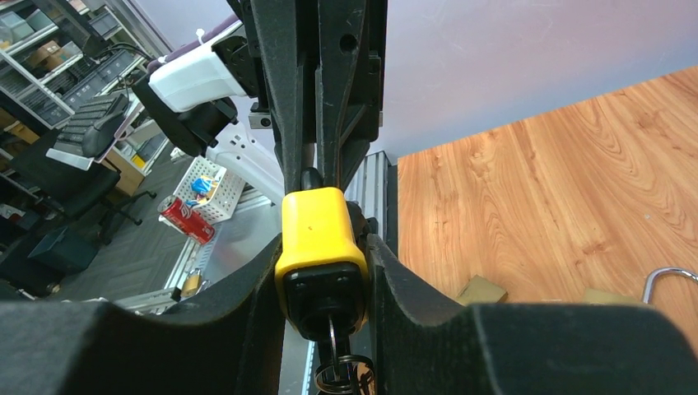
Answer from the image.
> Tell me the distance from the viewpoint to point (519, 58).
It's about 66.1 centimetres away.
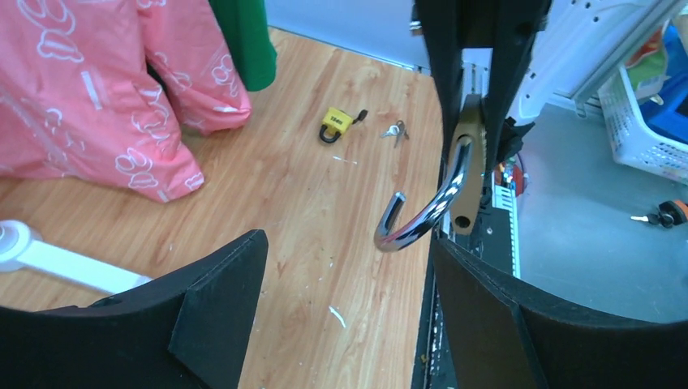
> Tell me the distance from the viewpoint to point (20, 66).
It's about 29.8 centimetres away.
